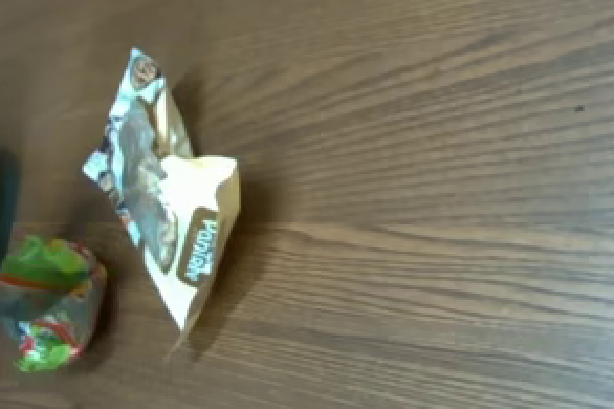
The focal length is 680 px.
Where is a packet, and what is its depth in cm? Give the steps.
Location: (53, 273)
Edges: (31, 370), (59, 241)
Span in pixels = sqrt((59 - 31)**2 + (370 - 241)**2) = 132 px
True span ~ 10.9 cm
Distance = focal length * true span / span in pixels = 680 * 10.9 / 132 = 56.2 cm
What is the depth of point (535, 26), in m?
0.403
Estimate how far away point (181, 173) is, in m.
0.489
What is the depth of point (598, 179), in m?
0.365
